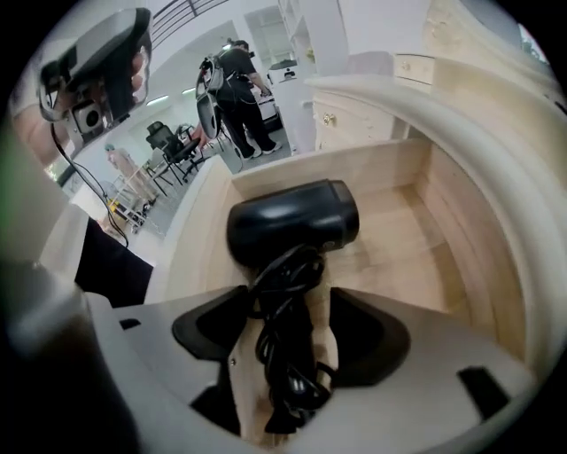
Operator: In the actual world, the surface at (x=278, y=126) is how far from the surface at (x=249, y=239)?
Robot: roughly 9 ft
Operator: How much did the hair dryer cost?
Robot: Can't tell from the photo.
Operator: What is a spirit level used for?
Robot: It is used to check whether a surface is perfectly horizontal or vertical.
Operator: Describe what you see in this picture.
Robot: A gripper reaches into an open wooden drawer containing a black hair dryer with a bundled cord, while a person dressed in black stands in the bright room behind.
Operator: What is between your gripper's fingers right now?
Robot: The bundled black cord of a hair dryer is between my gripper's fingers.
